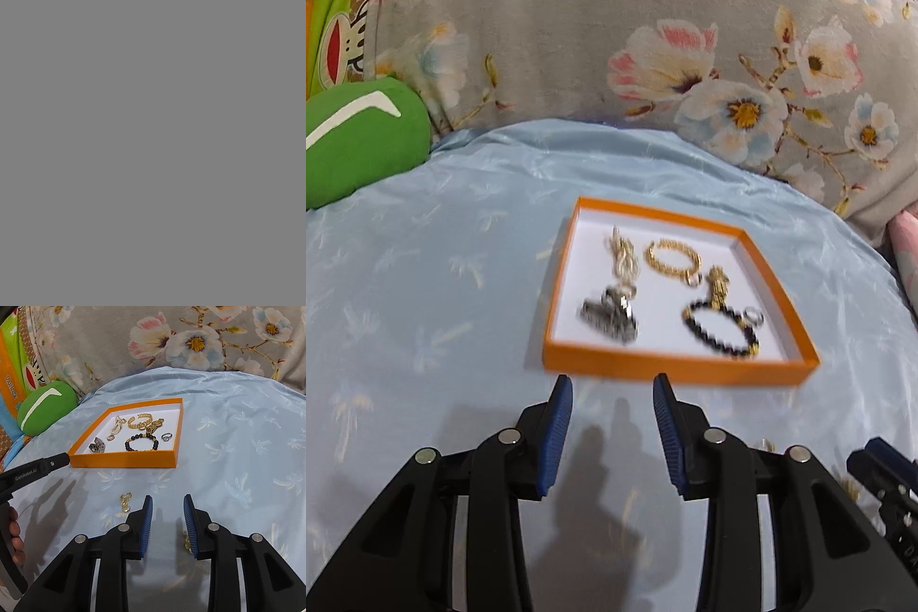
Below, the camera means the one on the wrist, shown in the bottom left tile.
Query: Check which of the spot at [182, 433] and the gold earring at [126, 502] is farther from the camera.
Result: The spot at [182, 433]
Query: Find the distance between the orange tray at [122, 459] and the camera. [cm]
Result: 21 centimetres
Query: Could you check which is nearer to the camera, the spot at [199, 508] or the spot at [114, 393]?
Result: The spot at [199, 508]
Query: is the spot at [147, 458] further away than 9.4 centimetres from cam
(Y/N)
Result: Y
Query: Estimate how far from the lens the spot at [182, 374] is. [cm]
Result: 43 centimetres
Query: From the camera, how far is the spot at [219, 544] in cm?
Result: 6 centimetres
